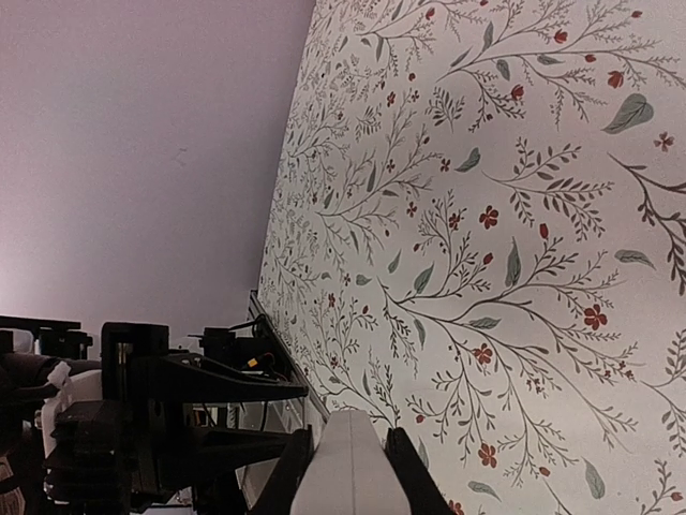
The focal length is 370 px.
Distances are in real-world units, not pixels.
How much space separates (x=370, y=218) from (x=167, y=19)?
63.2 cm

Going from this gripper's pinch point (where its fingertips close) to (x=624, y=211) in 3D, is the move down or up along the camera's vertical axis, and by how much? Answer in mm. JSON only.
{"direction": "up", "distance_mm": 76}

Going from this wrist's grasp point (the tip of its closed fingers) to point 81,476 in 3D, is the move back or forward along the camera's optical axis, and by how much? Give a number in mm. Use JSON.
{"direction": "back", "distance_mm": 23}

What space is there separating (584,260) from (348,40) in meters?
0.469

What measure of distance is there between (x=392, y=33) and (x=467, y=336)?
345mm

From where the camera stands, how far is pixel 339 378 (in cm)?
41.9

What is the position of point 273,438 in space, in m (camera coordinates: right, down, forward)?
(-0.039, 0.101, 0.183)

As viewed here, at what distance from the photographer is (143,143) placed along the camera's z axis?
64.2 centimetres

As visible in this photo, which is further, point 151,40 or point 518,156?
point 151,40

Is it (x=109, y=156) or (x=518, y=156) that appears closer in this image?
(x=518, y=156)

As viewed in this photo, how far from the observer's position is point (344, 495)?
0.204 ft

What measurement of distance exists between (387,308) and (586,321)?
0.657 feet

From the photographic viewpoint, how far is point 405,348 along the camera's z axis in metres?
0.315

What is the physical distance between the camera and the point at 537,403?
191mm

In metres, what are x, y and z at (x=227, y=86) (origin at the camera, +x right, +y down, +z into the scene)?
(-0.245, -0.353, 0.684)

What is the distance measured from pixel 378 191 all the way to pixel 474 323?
0.183 metres

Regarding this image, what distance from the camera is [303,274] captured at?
0.548 metres

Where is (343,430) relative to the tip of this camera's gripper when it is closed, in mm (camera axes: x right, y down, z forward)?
(-2, -1, 6)

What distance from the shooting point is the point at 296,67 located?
72.8 cm

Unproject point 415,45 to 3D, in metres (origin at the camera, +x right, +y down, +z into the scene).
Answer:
(0.074, -0.219, 0.336)

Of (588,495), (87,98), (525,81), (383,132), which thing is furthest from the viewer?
(87,98)

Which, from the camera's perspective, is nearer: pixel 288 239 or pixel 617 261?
pixel 617 261

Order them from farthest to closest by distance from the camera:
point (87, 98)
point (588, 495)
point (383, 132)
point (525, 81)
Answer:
point (87, 98), point (383, 132), point (525, 81), point (588, 495)

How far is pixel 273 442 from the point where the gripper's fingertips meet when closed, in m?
0.101

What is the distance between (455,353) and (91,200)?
2.387 feet

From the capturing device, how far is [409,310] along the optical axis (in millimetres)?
316

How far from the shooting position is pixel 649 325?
13.7cm
